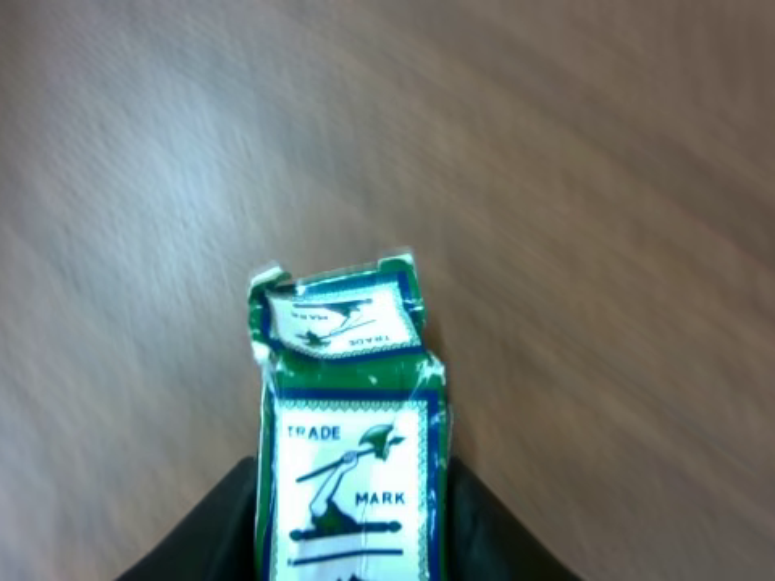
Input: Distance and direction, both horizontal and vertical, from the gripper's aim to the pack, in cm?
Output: Right by 0.1cm / up by 2.1cm.
